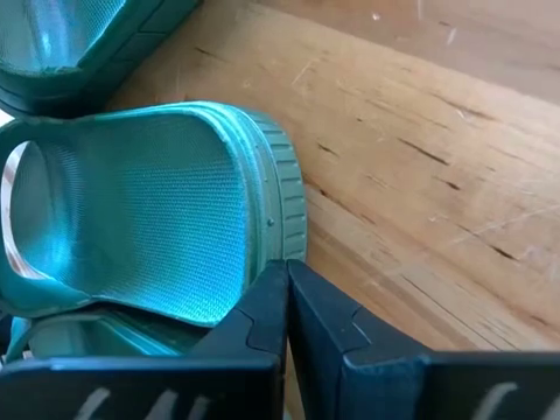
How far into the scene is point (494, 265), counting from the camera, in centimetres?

9.7

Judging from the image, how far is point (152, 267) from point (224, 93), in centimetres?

8.0

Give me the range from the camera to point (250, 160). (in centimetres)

11.7

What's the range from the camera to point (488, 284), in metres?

0.099

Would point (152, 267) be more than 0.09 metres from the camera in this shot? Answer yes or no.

Yes

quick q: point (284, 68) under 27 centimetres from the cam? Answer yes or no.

Yes

